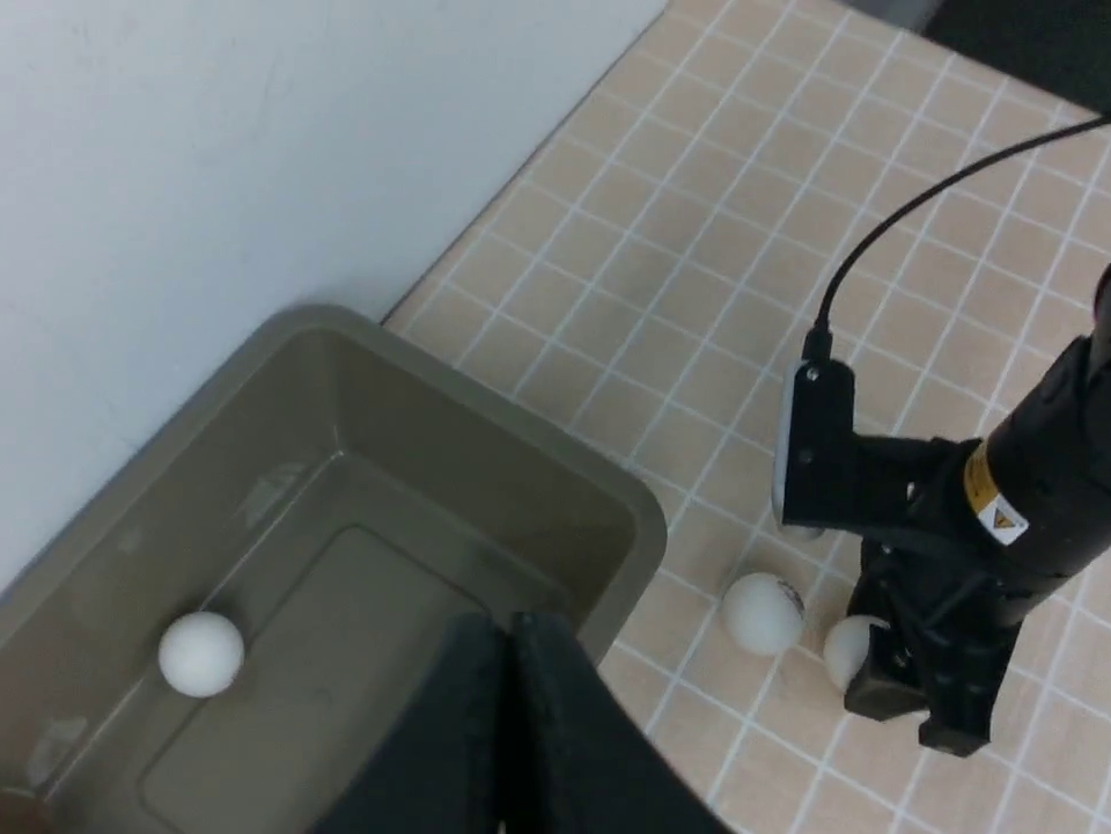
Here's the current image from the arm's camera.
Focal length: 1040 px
Edge to edge, how wide is the white table tennis ball at [198, 644] in millimeters?
I'd say 40 mm.
